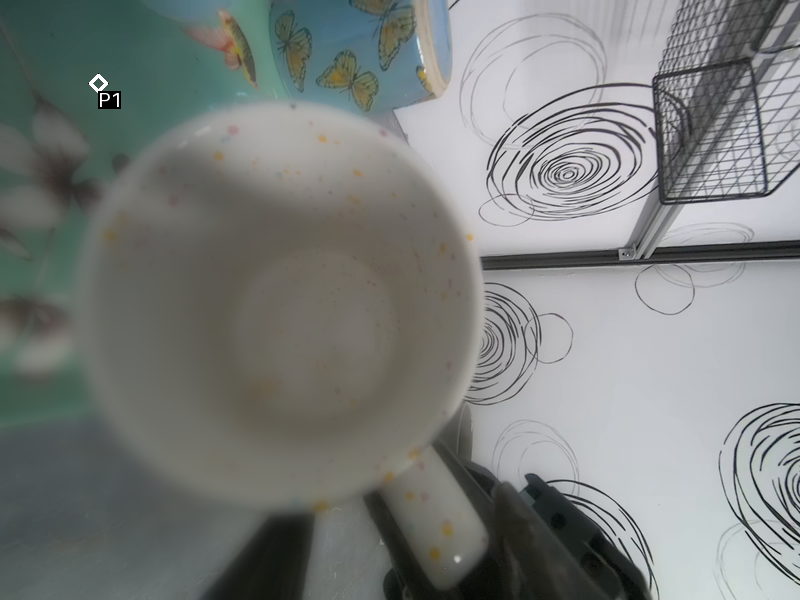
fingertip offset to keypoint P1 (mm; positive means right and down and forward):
-131, -103, 111
